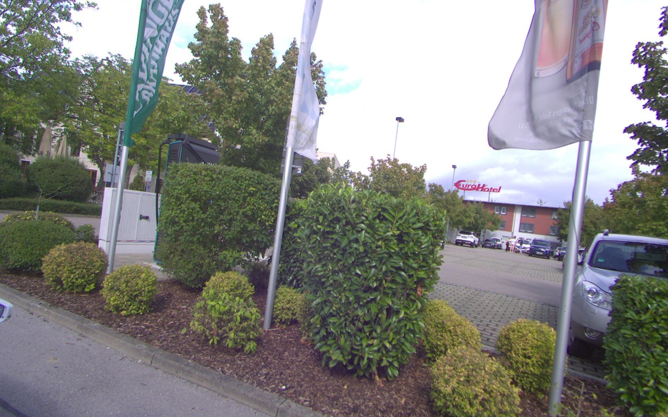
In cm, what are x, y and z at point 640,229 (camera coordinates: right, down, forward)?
(1325, 49, 1492)

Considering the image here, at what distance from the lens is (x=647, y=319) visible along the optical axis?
2764 mm

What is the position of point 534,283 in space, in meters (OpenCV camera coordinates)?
(6.80, 2.16, 11.73)

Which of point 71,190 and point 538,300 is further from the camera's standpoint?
point 71,190

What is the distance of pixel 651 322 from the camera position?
2.74 meters

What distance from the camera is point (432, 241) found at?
2.62 m

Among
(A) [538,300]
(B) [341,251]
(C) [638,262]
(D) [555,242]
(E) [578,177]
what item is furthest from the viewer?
(D) [555,242]

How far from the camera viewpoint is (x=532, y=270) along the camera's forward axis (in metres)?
16.9

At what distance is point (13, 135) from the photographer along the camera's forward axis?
3059 centimetres

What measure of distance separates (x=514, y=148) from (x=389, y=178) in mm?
17332

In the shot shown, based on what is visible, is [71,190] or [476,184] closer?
[71,190]

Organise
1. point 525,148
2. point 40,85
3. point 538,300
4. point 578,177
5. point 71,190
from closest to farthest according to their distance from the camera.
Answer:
point 578,177 < point 525,148 < point 538,300 < point 71,190 < point 40,85

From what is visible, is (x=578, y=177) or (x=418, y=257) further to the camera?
(x=578, y=177)

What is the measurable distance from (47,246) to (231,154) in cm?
655

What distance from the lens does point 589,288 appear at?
4.26 m

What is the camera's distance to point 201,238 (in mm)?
4539

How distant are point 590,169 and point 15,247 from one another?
664 centimetres

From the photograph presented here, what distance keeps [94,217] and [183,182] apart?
13.1 m

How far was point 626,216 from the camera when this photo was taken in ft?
48.3

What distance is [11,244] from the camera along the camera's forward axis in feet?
14.8

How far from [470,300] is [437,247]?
17.9 feet

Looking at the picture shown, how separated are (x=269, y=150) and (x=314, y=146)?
24.6 feet

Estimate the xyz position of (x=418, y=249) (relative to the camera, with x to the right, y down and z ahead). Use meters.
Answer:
(0.62, 0.23, 2.54)
